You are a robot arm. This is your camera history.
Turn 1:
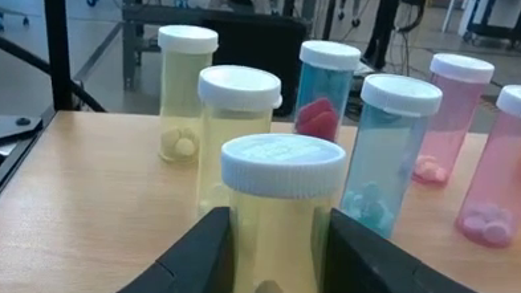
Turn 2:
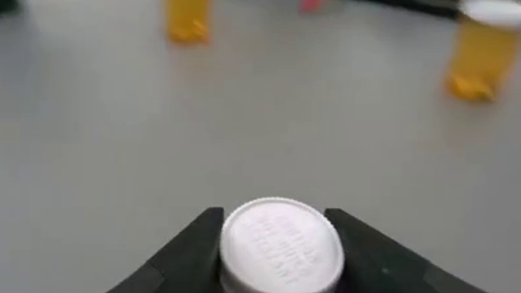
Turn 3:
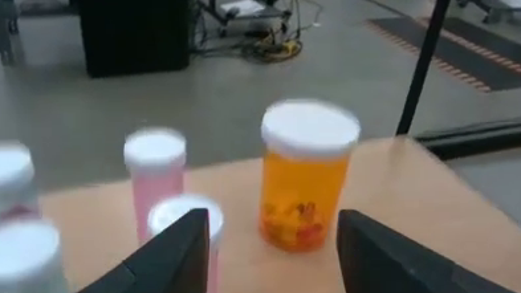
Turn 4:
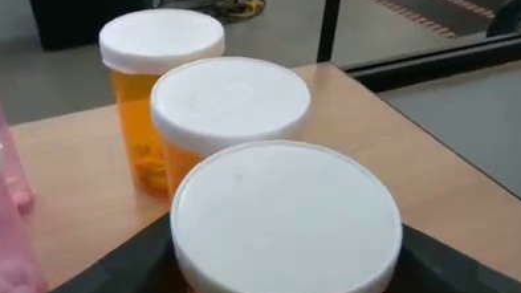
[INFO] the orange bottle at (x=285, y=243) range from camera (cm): 7.8
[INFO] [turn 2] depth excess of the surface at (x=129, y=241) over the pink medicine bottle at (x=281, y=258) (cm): 10.2
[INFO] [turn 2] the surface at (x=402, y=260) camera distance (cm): 7.7
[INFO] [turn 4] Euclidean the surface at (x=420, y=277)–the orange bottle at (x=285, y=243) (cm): 2.4
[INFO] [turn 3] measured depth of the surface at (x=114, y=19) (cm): 229.3
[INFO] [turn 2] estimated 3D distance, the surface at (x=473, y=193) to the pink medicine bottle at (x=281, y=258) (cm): 19.1
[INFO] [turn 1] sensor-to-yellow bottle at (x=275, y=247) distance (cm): 9.3
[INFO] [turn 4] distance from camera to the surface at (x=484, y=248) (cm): 16.3
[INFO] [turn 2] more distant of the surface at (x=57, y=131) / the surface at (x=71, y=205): surface at (x=57, y=131)
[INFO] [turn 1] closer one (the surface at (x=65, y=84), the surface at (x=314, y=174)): surface at (x=314, y=174)
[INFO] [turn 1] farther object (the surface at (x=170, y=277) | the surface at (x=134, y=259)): surface at (x=134, y=259)
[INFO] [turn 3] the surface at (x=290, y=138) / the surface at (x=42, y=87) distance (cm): 241.9
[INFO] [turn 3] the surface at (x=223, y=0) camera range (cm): 349.3
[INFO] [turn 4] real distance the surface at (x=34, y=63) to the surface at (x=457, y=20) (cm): 243.0
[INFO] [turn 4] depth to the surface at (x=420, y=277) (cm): 7.7
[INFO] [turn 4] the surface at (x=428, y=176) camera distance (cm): 19.6
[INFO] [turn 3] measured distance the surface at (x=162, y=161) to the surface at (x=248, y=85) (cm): 229.6
